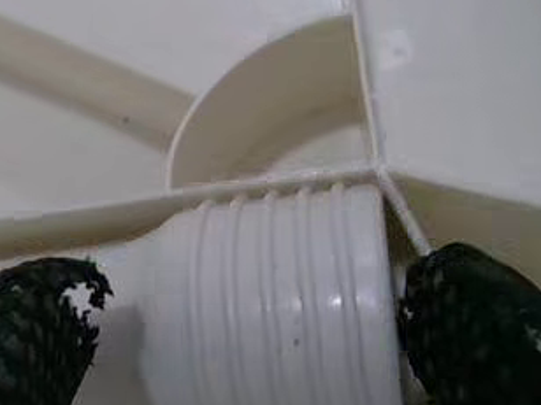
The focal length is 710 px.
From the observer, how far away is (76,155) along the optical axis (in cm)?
15.0

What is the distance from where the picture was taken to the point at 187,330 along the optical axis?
3.94 inches

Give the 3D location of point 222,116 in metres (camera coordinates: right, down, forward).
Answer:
(-0.009, -0.015, 0.128)

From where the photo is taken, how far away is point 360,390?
9.5 centimetres

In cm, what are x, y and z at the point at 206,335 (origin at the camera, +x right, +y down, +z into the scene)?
(-0.9, 1.9, 9.9)

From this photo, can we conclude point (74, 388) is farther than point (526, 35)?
No

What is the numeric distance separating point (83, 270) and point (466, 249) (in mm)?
52

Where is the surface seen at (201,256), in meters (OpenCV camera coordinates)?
(-0.010, 0.008, 0.103)

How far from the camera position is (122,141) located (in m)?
0.150

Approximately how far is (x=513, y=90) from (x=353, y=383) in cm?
6.8

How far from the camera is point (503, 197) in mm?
109

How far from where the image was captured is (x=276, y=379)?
97mm

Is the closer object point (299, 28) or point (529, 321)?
point (529, 321)

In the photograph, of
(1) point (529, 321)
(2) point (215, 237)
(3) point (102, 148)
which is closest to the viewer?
(1) point (529, 321)

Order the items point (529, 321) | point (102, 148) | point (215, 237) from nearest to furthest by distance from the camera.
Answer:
1. point (529, 321)
2. point (215, 237)
3. point (102, 148)

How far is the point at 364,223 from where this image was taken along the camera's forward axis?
102 mm

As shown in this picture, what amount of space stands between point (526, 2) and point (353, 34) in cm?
3.9

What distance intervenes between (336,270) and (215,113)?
1.63 inches

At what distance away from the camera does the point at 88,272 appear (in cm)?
9.7

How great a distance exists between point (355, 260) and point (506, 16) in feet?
0.223

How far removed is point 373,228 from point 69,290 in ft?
0.140

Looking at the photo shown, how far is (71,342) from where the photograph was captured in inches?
3.48
